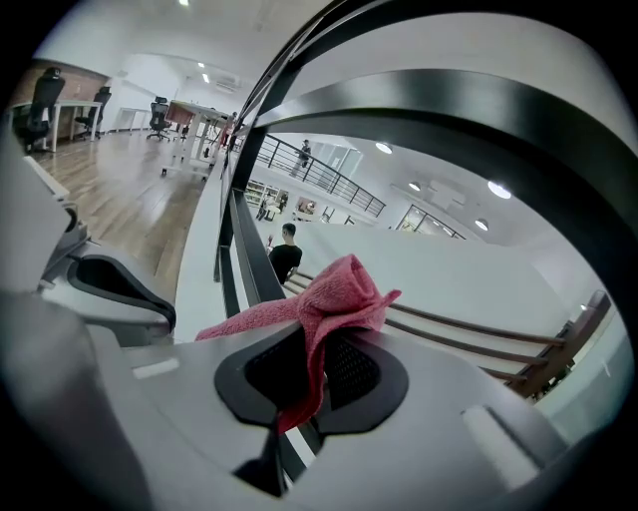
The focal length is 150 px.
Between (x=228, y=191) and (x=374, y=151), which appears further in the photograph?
(x=374, y=151)

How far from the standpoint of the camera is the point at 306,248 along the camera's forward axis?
92.19 inches

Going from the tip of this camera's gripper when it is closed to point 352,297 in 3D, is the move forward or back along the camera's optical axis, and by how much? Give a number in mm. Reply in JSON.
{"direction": "back", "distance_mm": 21}

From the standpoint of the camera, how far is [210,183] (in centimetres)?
111.4

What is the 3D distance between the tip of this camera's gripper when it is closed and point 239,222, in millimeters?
199

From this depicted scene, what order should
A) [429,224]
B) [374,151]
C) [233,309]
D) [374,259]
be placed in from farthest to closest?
[429,224]
[374,151]
[374,259]
[233,309]

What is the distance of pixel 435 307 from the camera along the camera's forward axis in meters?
0.984

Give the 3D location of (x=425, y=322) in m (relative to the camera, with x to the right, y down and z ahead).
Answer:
(0.875, 0.609, 1.012)

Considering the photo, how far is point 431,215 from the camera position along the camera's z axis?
528.3 cm

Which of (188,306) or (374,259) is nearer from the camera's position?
(188,306)

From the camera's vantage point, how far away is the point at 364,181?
5.507 m

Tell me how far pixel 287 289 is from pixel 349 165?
16.317 ft

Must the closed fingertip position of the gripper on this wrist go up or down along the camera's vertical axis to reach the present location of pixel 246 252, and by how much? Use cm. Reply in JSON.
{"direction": "up", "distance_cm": 4.9}

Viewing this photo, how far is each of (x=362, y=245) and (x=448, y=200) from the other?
4.535 m

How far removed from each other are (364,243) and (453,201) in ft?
14.877

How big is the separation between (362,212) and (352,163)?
6.861 feet

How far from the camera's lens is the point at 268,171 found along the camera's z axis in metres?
3.528

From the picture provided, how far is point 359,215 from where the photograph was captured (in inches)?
245.32

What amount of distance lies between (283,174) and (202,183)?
2959mm

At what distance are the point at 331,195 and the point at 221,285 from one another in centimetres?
503.1

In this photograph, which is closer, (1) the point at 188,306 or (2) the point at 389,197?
(1) the point at 188,306

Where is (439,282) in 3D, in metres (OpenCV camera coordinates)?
(0.960, 0.273, 0.998)

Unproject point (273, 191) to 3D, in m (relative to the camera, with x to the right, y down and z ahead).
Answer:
(-2.214, -2.843, 7.026)

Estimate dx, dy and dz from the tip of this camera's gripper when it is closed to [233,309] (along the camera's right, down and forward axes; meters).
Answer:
(-0.173, 0.077, 0.176)

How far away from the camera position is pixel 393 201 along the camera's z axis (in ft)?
21.598

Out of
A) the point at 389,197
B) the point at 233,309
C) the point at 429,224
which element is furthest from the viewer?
the point at 389,197

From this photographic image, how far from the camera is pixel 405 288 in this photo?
1.202m
